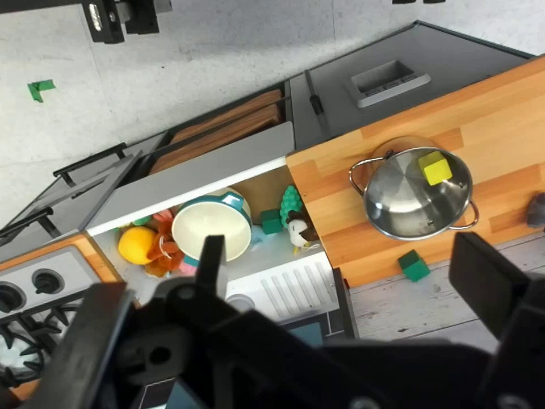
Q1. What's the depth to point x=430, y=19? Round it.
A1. 40 inches

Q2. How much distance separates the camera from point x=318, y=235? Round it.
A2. 25 inches

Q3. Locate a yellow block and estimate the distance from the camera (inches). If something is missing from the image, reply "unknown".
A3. x=435, y=168, 21 inches

